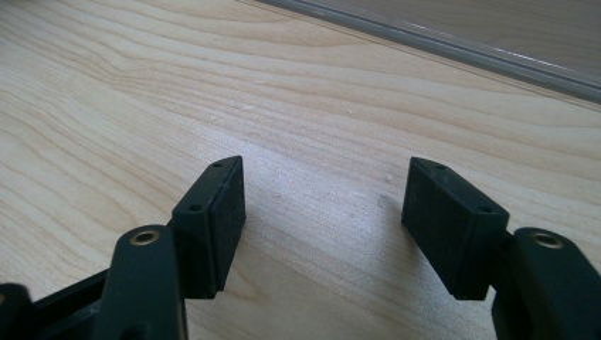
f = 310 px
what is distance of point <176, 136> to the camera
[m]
0.125 meters
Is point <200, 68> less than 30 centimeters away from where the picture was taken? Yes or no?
yes
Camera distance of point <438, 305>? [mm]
95 millimeters
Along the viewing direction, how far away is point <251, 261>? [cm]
10.1 centimeters
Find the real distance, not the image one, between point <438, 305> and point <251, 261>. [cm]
6.0 centimeters
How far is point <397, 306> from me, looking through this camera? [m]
0.095 meters
